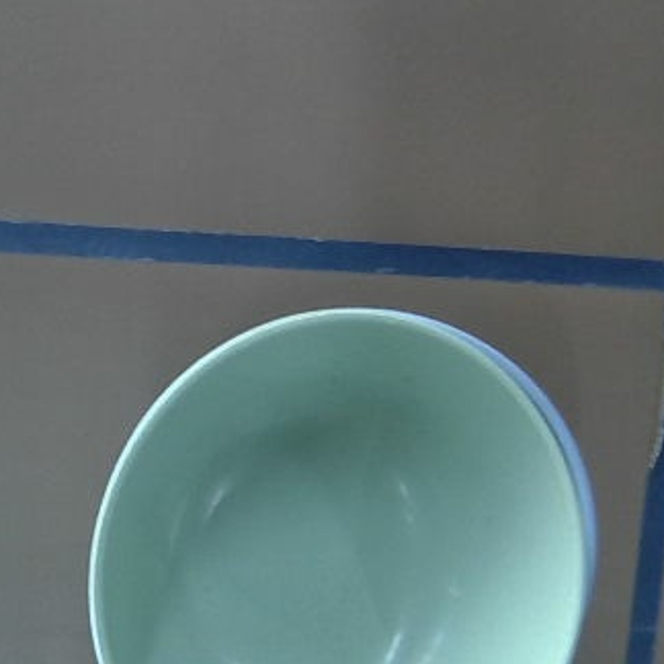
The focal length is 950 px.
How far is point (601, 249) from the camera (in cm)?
30.4
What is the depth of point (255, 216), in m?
0.299
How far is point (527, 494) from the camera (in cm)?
26.4
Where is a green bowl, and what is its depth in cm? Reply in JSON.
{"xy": [345, 542], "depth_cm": 30.7}
